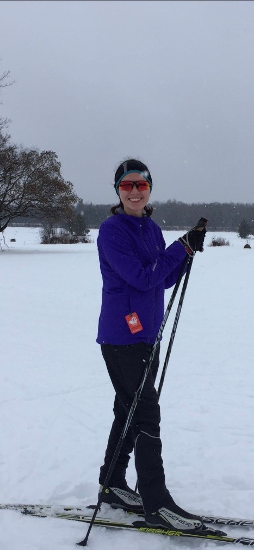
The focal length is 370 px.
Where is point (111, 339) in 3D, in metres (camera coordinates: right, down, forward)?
(-0.09, 0.39, 2.21)

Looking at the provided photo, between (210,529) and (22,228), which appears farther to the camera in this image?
(22,228)

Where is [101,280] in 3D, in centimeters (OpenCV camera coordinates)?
(-88, 21, 1262)

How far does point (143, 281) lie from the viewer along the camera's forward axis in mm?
2053

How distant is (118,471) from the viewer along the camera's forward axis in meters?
2.50

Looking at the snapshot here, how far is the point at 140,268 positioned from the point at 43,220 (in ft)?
94.6

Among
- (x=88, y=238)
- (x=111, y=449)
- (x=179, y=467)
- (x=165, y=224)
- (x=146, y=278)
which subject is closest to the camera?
(x=146, y=278)

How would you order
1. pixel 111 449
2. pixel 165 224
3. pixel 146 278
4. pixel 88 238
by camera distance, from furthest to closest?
pixel 165 224 > pixel 88 238 > pixel 111 449 > pixel 146 278

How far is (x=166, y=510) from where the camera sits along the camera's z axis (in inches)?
85.8

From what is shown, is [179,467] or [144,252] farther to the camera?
[179,467]

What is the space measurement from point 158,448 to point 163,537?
0.52 m

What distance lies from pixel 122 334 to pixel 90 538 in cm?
125

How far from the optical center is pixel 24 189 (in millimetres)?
24172

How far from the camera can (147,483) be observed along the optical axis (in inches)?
85.4

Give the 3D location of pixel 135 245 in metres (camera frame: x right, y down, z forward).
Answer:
(0.05, -0.18, 2.24)

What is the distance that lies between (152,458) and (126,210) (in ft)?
5.00

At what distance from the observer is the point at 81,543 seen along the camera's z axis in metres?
2.14

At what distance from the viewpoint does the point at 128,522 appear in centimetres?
233

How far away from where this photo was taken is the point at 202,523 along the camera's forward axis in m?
2.21

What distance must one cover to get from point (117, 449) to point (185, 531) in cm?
60

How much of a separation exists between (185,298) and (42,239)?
3065cm

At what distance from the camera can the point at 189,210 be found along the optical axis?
228ft

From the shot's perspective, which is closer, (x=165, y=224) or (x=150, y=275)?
(x=150, y=275)
